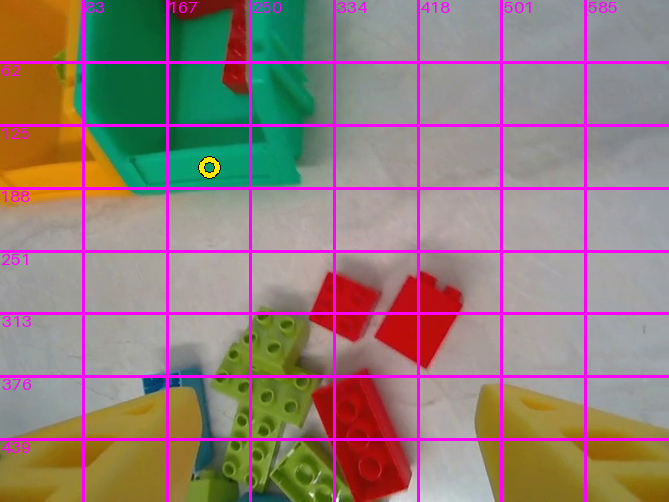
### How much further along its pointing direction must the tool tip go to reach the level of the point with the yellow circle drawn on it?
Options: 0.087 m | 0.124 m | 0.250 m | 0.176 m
0.176 m

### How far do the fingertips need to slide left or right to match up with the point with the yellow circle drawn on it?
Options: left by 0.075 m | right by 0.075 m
left by 0.075 m

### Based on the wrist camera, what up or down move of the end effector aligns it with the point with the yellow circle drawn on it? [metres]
Up by 0.009 m.

